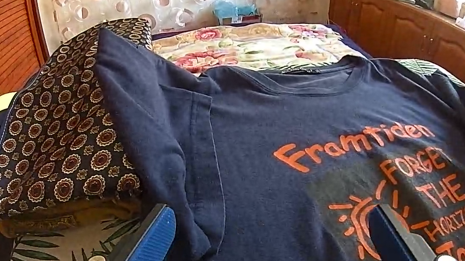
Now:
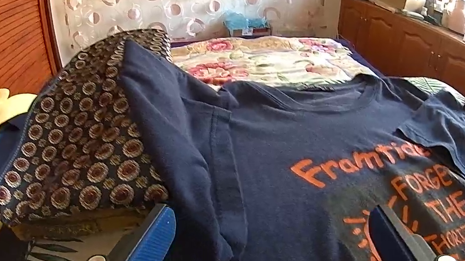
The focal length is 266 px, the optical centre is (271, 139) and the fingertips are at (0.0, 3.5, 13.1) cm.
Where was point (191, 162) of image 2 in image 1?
[165, 150]
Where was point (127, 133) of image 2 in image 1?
[101, 122]
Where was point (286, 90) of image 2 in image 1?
[270, 74]
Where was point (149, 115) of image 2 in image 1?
[122, 104]
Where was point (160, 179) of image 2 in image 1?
[132, 167]
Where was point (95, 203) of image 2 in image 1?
[69, 195]
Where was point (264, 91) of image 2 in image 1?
[246, 75]
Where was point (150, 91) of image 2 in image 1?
[124, 78]
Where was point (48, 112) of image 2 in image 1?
[28, 107]
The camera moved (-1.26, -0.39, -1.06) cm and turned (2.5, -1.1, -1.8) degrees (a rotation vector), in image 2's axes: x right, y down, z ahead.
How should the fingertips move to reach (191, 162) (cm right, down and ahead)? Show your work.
Same point in image 1: (165, 150)
Lens distortion: too large to triangulate
Depth ≈ 18.7 cm
Right of the camera ≈ -5.9 cm
Down from the camera ≈ 1.7 cm
Offset = (right, down, depth) - fingertips = (-5.9, 1.7, 18.7) - (0.0, 3.5, 13.1) = (-5.9, -1.8, 5.6) cm
Between the fingers? no
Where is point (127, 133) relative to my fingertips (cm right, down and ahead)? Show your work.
Same point in image 1: (101, 122)
Lens distortion: too large to triangulate
Depth ≈ 18.2 cm
Right of the camera ≈ -11.0 cm
Down from the camera ≈ -0.5 cm
Offset = (right, down, depth) - fingertips = (-11.0, -0.5, 18.2) - (0.0, 3.5, 13.1) = (-11.0, -4.0, 5.1) cm
Between the fingers? no
